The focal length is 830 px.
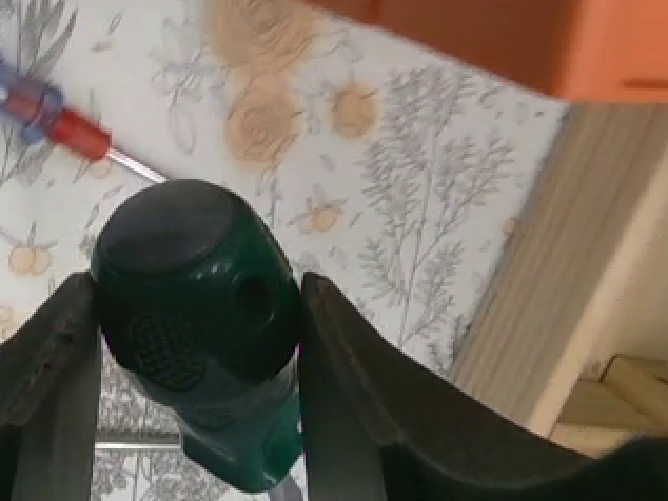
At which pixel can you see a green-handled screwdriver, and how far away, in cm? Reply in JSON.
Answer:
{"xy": [182, 285], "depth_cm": 12.7}

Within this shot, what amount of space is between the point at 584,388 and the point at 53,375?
1.265ft

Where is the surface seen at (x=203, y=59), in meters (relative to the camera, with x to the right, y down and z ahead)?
(-0.046, -0.067, 0.285)

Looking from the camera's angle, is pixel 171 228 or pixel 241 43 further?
pixel 241 43

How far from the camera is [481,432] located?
0.279 ft

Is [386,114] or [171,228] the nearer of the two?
[171,228]

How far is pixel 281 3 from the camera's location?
29.0cm

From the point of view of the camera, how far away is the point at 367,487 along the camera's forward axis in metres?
0.082

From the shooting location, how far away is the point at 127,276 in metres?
0.129

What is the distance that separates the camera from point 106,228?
138 millimetres

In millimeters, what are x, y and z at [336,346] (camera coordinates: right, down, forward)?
(0, 13, 112)

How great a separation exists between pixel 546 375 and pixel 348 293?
0.291 feet

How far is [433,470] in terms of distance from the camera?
0.223ft

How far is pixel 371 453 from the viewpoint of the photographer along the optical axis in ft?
0.264

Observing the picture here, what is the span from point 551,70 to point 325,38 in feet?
0.485

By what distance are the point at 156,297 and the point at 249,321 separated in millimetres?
16

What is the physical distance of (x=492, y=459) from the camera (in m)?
0.075

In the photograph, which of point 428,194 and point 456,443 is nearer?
point 456,443
